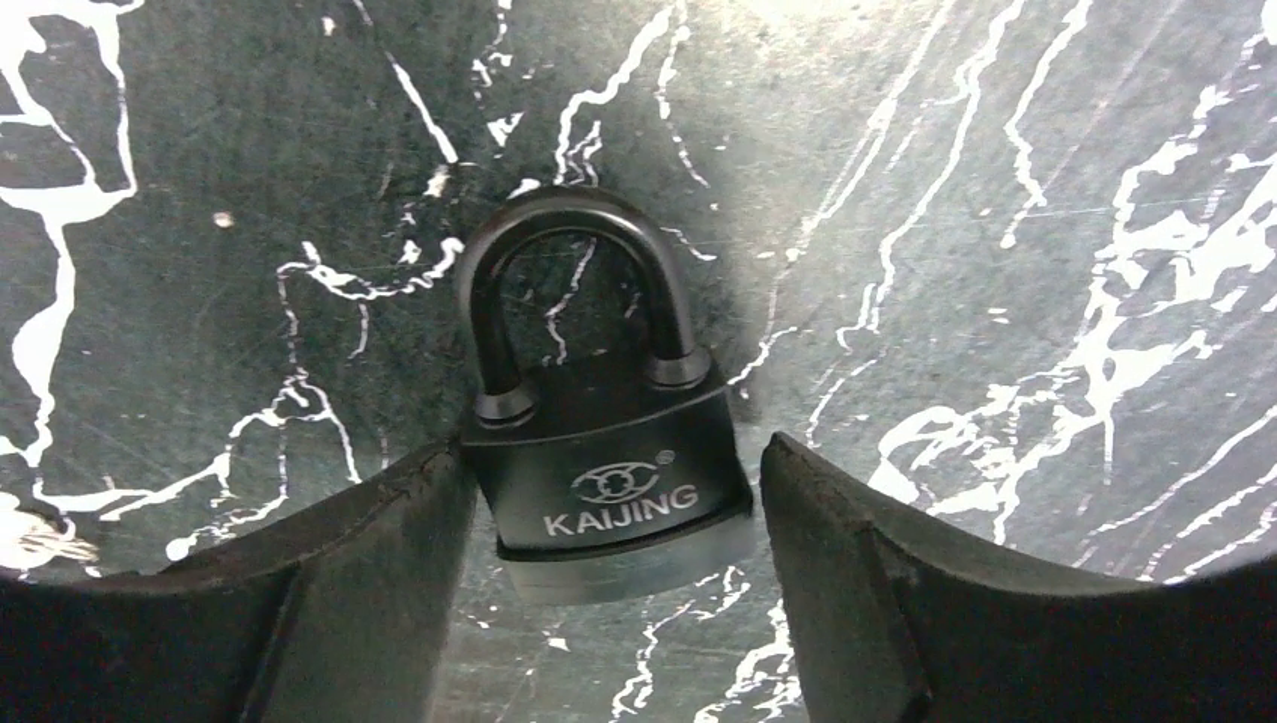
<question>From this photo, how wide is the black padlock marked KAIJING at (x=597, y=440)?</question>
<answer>About 5.1 cm.</answer>
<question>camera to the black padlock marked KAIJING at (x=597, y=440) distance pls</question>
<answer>About 12.0 cm.</answer>
